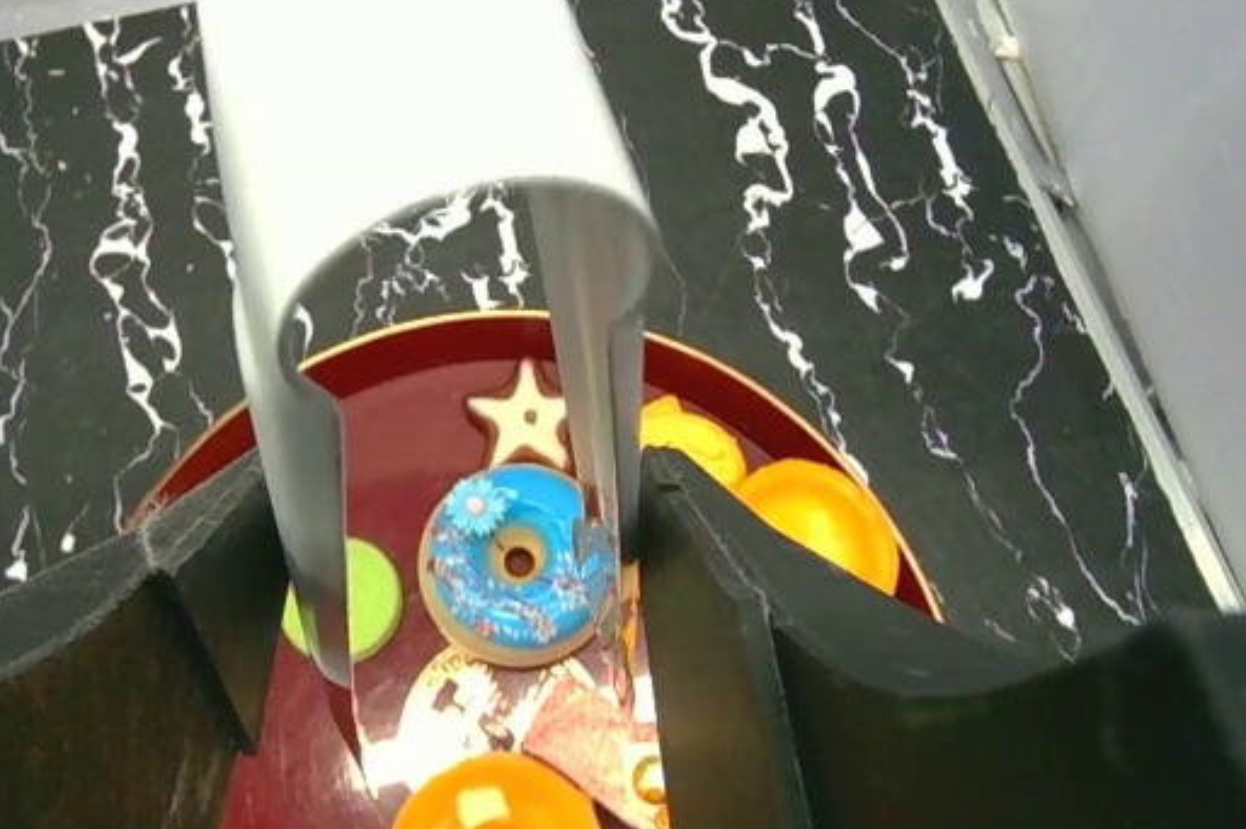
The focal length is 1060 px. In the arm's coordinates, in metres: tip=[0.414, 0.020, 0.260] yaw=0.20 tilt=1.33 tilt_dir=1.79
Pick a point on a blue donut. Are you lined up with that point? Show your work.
Blue donut: pixel (517, 612)
Where the gripper would land if lowered vertically: (460, 469)
Gap right in the image ~ -0.008 m (as if seen from straight overhead; perspective puts the point's pixel right of the landing spot)
Gap up in the image ~ 0.025 m (as if seen from straight overhead; perspective puts the point's pixel below the landing spot)
Image right, in the arm's axes = (cos(yaw), sin(yaw)) = (cos(0.20), sin(0.20)) = (0.980, 0.199)
Image up, in the arm's axes = (-sin(yaw), cos(yaw)) = (-0.199, 0.980)
Move = gap right * image right + gap up * image up = -0.008 * (0.980, 0.199) + 0.025 * (-0.199, 0.980) = (-0.013, 0.023) m
Goal = tip + move = (0.414, 0.020) + (-0.013, 0.023) = (0.401, 0.043) m
Distance to move = sqrt((-0.013)**2 + 0.023**2) = 0.026 m
Lined up (within 0.02 m)? 0.026 >= 0.02, so no
